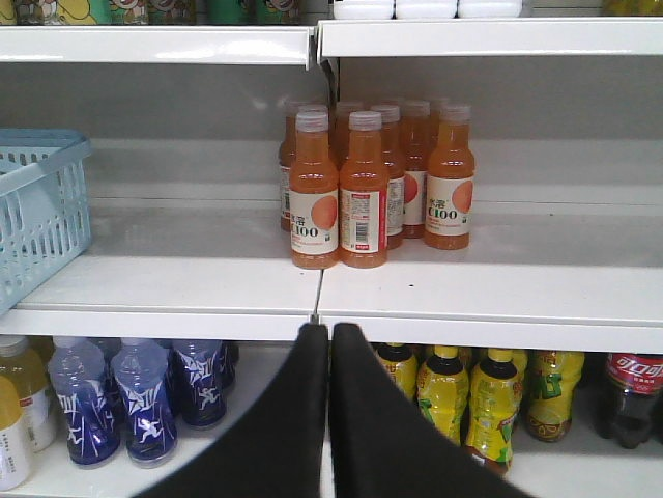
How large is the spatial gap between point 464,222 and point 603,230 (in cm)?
24.0

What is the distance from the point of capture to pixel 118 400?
0.762 metres

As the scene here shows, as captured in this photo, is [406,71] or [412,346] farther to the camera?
[406,71]

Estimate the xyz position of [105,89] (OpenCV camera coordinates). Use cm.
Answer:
(-36.4, -23.4, 84.5)

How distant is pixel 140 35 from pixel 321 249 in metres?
0.323

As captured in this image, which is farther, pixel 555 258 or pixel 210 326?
pixel 555 258

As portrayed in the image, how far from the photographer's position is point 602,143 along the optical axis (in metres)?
0.819

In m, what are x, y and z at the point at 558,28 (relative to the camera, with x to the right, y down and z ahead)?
(0.196, -0.173, 0.437)

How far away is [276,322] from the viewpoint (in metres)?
0.575

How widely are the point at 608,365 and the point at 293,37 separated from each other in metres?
0.642

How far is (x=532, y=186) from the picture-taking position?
33.49 inches

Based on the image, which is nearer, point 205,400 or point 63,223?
point 63,223

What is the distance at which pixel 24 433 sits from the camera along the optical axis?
2.320 ft

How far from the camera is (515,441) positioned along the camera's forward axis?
77.9cm

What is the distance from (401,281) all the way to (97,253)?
1.388 feet

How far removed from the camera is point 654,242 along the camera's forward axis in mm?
745

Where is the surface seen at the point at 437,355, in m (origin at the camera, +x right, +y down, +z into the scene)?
(0.145, 0.162, 0.680)

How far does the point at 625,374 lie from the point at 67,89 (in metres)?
0.959

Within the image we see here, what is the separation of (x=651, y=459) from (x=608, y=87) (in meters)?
0.555

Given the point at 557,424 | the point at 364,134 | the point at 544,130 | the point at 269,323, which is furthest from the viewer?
the point at 544,130

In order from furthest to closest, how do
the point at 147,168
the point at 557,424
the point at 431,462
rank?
the point at 147,168 → the point at 557,424 → the point at 431,462

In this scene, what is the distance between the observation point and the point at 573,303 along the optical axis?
0.585m

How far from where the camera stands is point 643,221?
81.8cm
